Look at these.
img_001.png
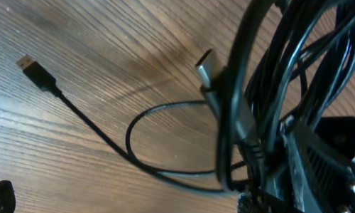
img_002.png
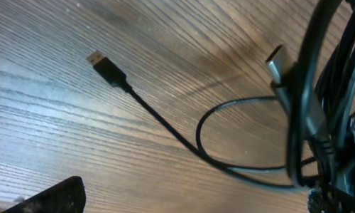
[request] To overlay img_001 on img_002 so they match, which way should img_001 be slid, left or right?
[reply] right
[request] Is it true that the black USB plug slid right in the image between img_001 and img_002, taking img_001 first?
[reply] yes
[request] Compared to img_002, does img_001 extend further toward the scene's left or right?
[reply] right
